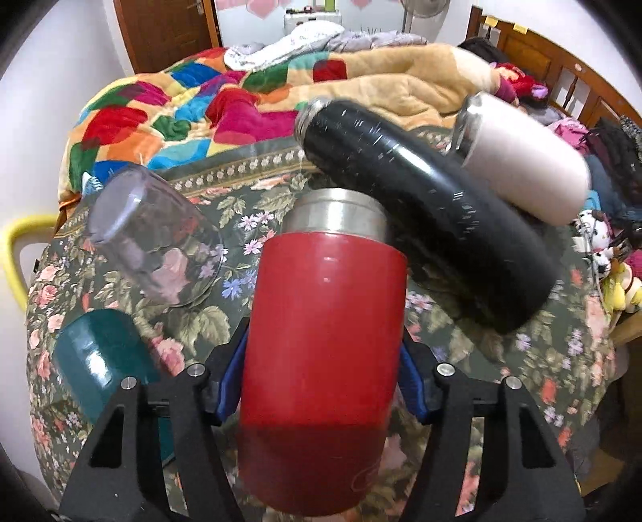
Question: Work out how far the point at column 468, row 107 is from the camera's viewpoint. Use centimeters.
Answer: About 14.5 centimeters.

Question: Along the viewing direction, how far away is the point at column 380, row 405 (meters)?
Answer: About 0.078 meters.

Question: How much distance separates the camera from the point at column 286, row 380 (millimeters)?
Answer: About 74 millimeters.

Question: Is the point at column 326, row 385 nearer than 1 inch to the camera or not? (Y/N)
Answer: N.

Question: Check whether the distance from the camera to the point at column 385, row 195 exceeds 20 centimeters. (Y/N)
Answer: N.

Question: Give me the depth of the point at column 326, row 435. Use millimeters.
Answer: About 68 millimeters.

